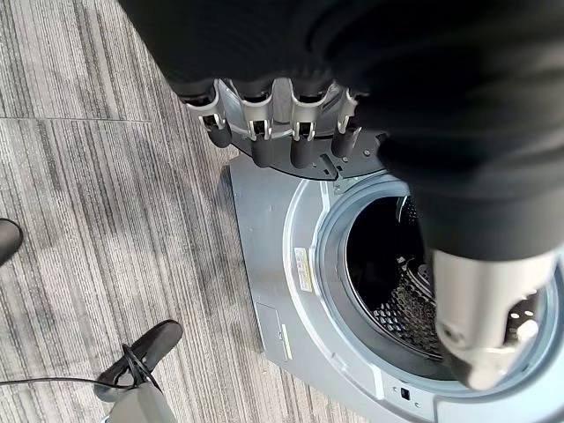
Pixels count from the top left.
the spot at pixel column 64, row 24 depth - 47.5cm
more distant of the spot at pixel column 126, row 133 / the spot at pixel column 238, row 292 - the spot at pixel column 238, row 292
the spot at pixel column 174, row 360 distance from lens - 59.5cm
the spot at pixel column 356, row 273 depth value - 52.5cm
